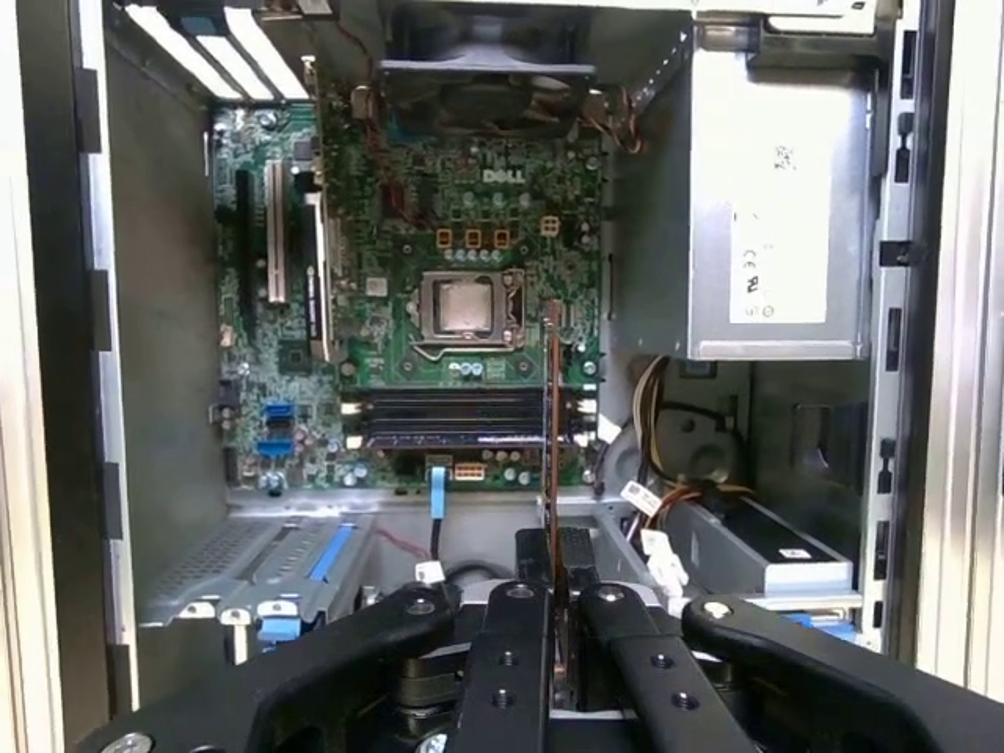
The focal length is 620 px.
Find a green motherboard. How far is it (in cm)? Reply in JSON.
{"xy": [451, 239], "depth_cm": 39.0}
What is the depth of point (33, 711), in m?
0.422
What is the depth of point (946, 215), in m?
0.250
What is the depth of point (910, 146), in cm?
25.3
